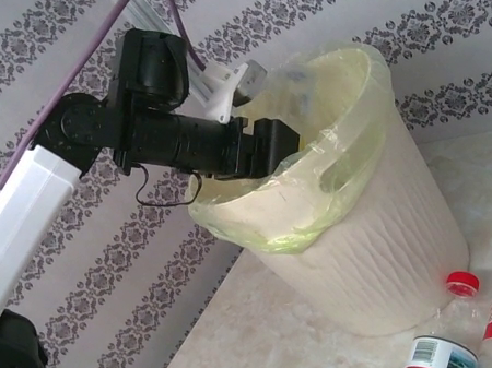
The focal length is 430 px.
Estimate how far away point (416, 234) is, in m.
0.481
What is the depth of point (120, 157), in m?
0.428
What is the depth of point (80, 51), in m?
0.845
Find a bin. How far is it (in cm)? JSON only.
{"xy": [381, 251], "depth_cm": 47.5}
